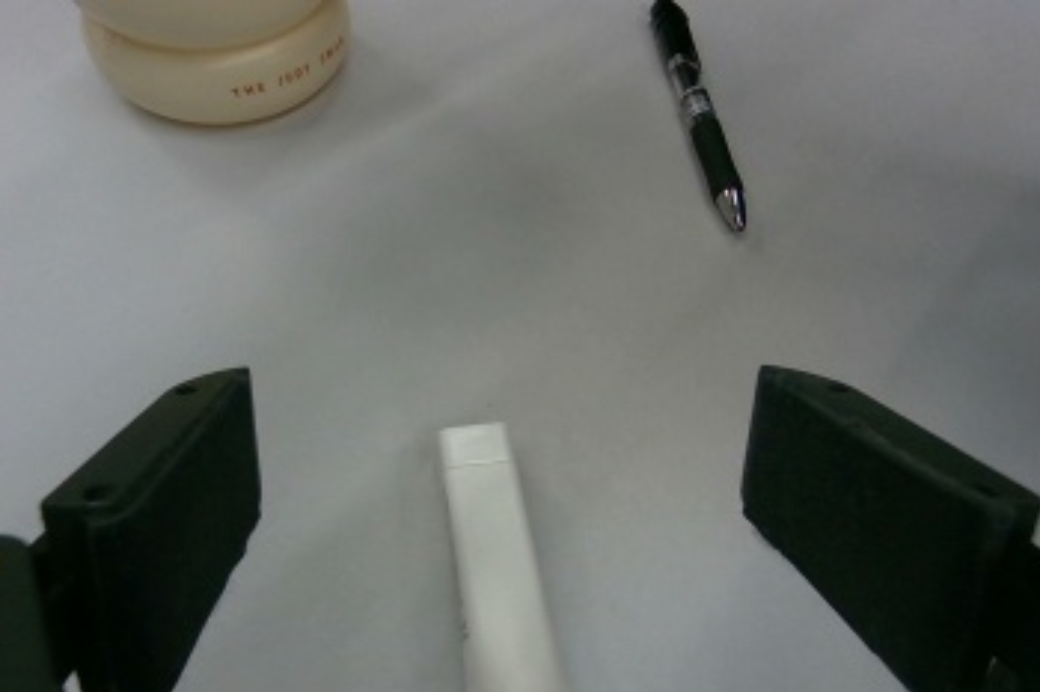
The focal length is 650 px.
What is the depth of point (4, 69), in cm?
26.8
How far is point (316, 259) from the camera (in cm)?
22.6
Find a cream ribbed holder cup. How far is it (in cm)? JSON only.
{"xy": [209, 60], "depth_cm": 22.8}
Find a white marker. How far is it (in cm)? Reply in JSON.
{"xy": [515, 681], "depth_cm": 14.0}
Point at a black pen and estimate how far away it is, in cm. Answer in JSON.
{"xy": [673, 37], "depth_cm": 29.6}
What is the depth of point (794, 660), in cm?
16.7
